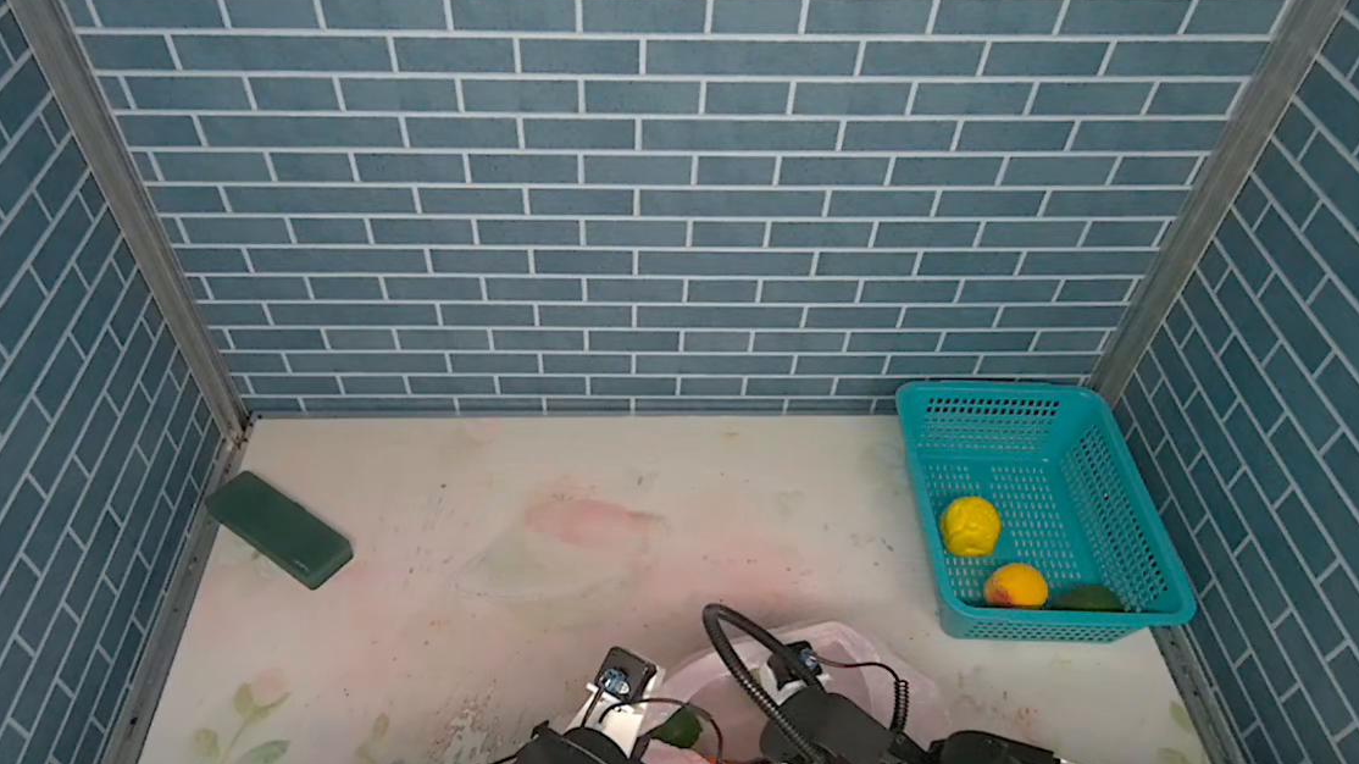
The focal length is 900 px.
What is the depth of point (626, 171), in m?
0.996
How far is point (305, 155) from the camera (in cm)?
98.0
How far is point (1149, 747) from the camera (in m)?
0.943
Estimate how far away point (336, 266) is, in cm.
109.8
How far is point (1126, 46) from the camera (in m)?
0.899
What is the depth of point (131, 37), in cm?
88.6
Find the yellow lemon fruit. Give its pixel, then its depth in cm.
(971, 524), 105.5 cm
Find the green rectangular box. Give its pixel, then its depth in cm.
(306, 547), 110.1 cm
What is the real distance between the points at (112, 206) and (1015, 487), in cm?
113.2
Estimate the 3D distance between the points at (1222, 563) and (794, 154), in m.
0.662
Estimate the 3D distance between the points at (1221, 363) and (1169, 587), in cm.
27.0
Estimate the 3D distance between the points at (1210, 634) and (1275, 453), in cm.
22.9
